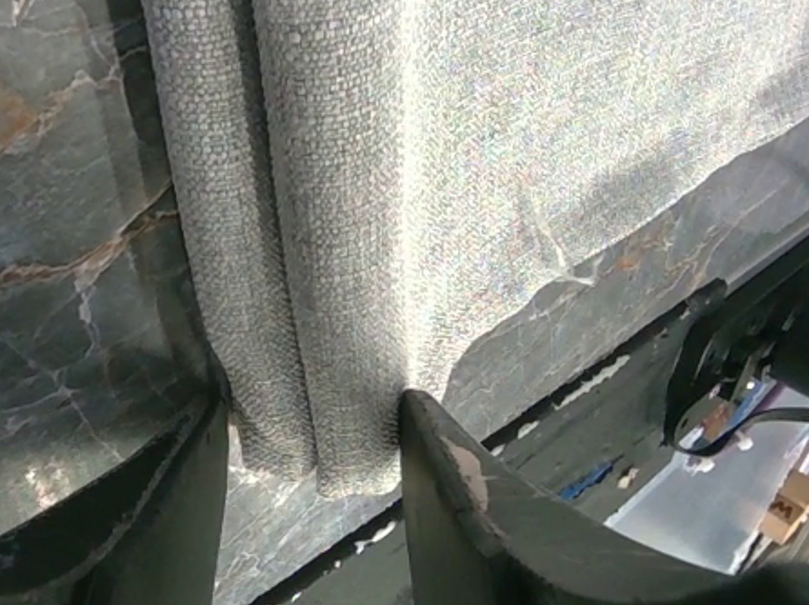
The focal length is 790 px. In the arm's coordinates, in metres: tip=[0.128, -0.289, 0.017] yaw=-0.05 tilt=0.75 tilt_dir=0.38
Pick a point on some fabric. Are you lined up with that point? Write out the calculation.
Fabric: pixel (473, 57)
Going straight down, the gripper lands at: (307, 411)
Gap right in the image ≈ 0.046 m
Gap up in the image ≈ 0.056 m
Image right, in the arm's axes = (cos(yaw), sin(yaw)) = (cos(-0.05), sin(-0.05)) = (0.999, -0.050)
Image up, in the arm's axes = (-sin(yaw), cos(yaw)) = (0.050, 0.999)
Move = gap right × image right + gap up × image up = 0.046 × (0.999, -0.050) + 0.056 × (0.050, 0.999) = (0.049, 0.054) m
Target = tip + move = (0.128, -0.289) + (0.049, 0.054) = (0.177, -0.235) m
Length of the move = √(0.049² + 0.054²) = 0.073 m
Lined up (within 0.02 m)? 0.073 ≥ 0.02, so no
